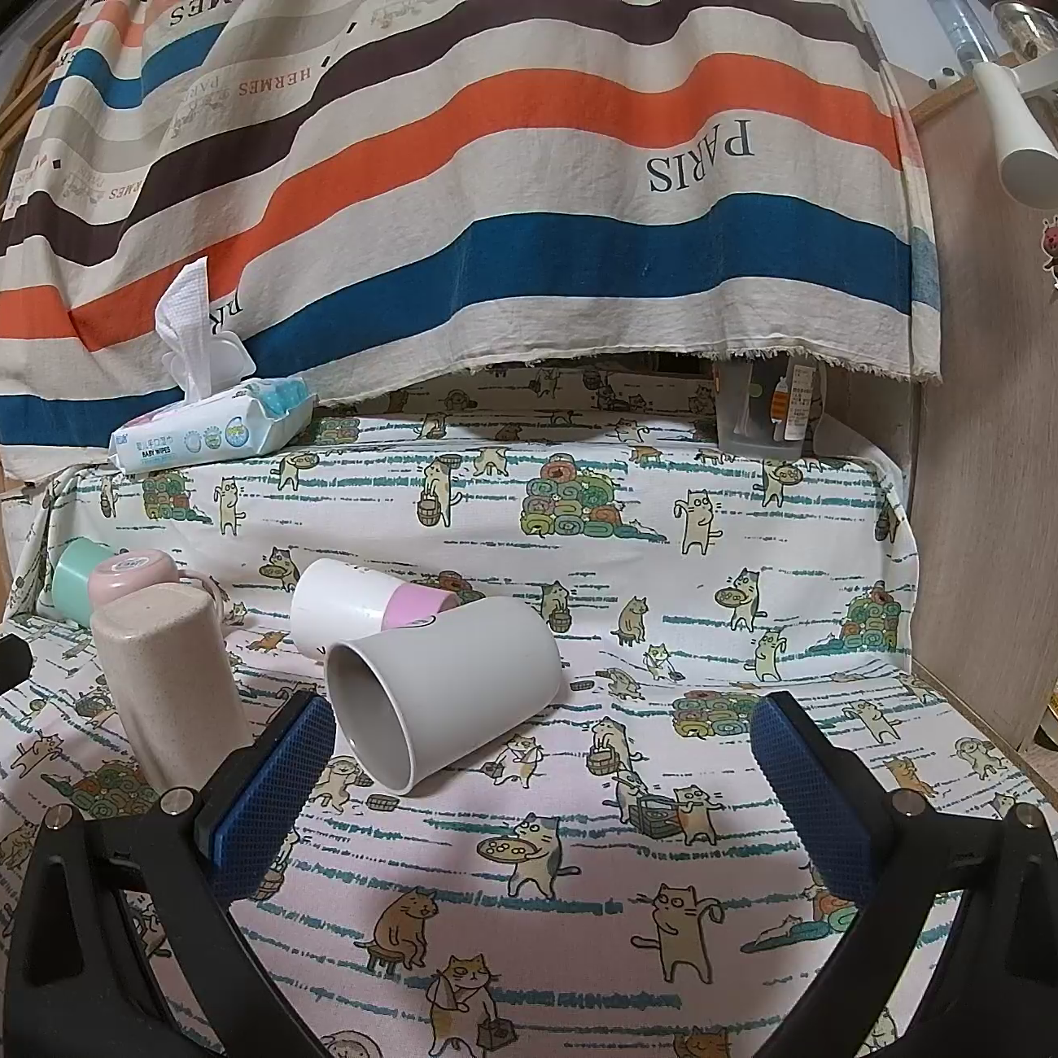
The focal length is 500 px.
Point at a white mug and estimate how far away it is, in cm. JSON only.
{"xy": [429, 692], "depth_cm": 22.0}
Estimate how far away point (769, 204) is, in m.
0.256
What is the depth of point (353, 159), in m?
0.328
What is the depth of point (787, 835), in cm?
19.6
